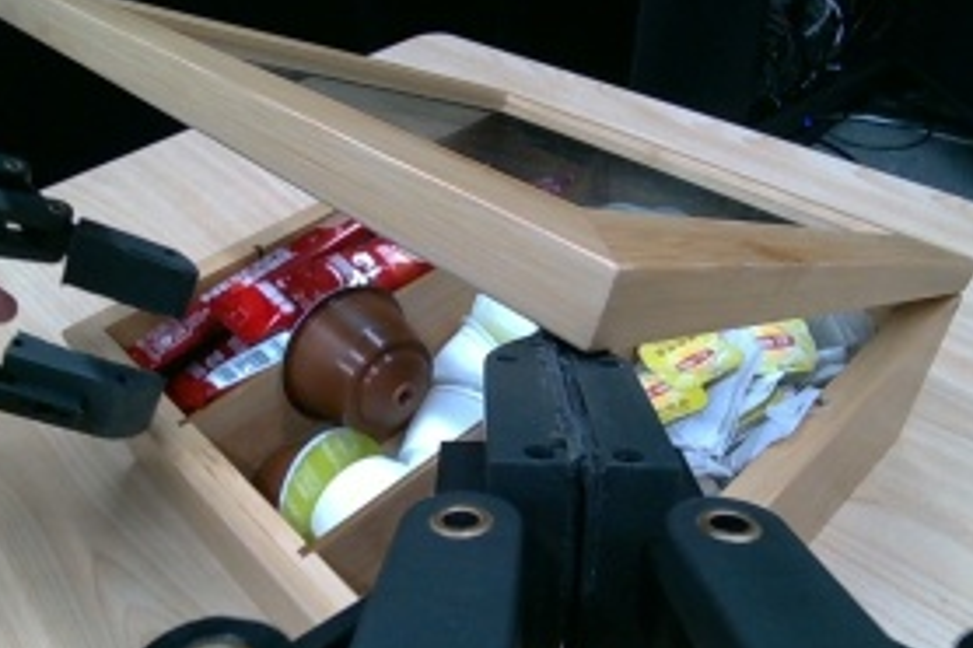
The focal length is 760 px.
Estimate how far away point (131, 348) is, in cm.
28.6
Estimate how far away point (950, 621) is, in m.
0.252
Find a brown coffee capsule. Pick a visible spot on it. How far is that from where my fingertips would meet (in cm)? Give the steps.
Where the fingertips would meet: at (548, 422), depth ~ 11.2 cm
Brown coffee capsule: at (358, 362), depth ~ 24.6 cm
Ahead = object depth - fingertip depth = 24.6 - 11.2 = 13.4 cm
Right of the fingertips ~ -5.1 cm
Down from the fingertips ~ -1.1 cm
Straight-line distance = sqrt(ahead**2 + right**2 + down**2) = sqrt(13.4**2 + (-5.1)**2 + (-1.1)**2) = 14.4 cm
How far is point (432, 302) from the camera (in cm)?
29.6
